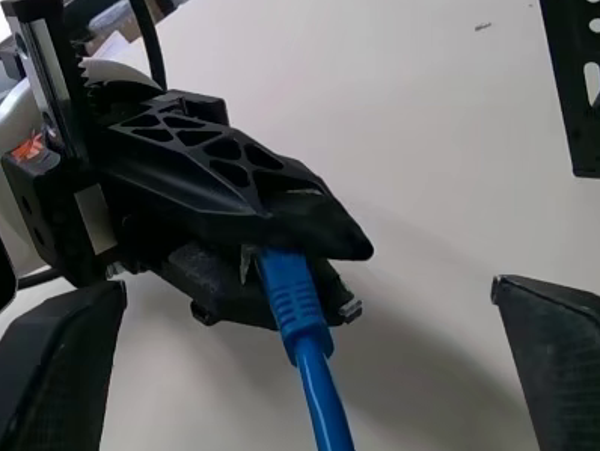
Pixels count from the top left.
In camera coordinates, the spot at pixel [5, 255] has a depth of 0.153 meters.
Of the spot at pixel [273, 196] and the spot at pixel [575, 136], the shallower in depth is the spot at pixel [273, 196].
The distance between the lens and the spot at pixel [528, 296] is 0.095 meters.
The spot at pixel [569, 296] appears at a camera distance of 0.087 meters.
Measured point to point, the spot at pixel [528, 296] and the spot at pixel [543, 352] are 0.009 meters apart.
Subtracting the depth of the spot at pixel [543, 352] from that of the spot at pixel [180, 211] gives 0.046 meters.
